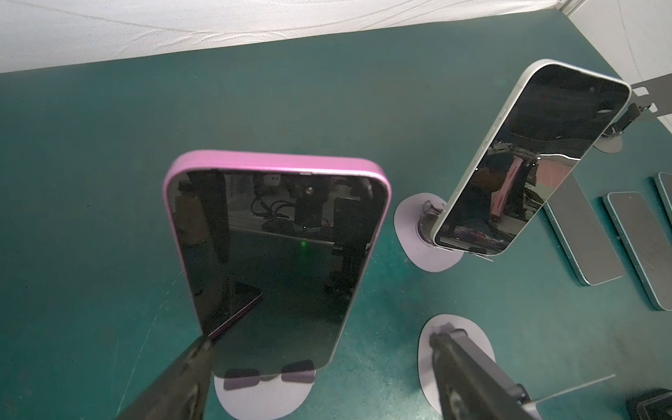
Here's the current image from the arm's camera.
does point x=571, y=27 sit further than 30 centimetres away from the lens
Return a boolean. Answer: True
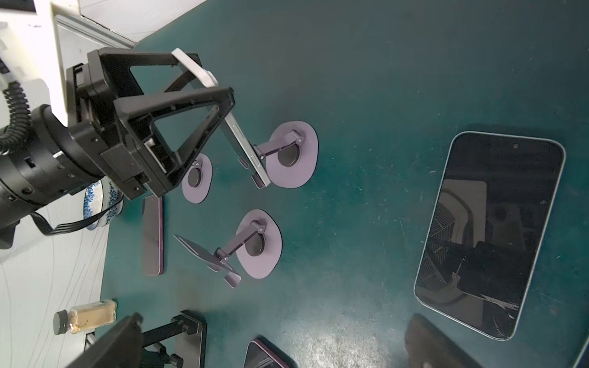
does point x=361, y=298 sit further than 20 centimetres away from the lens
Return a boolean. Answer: True
